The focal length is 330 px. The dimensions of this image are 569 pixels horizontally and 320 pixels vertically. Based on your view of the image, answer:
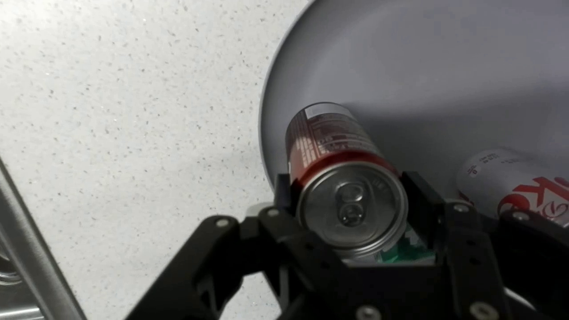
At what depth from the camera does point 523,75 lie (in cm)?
24.6

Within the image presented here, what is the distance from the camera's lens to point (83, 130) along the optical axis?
27.9cm

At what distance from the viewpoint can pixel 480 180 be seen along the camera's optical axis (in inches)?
9.49

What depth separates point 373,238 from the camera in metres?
0.157

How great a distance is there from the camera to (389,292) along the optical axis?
87 millimetres

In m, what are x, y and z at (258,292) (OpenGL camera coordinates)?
(-0.028, -0.133, -0.329)

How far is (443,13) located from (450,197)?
0.486ft

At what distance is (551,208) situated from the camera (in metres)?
0.184

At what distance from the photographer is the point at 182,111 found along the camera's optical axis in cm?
27.0

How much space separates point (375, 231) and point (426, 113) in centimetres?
14.3

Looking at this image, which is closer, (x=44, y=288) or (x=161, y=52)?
(x=161, y=52)

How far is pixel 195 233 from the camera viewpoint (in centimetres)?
11.2

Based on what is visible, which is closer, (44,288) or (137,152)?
(137,152)

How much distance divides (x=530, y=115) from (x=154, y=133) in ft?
0.999

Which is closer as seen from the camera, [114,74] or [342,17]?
[342,17]

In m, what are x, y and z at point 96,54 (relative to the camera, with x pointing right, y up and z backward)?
(-0.150, 0.084, -0.258)

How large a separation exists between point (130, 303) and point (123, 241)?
77mm

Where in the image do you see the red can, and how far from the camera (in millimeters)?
(351, 205), 152 millimeters
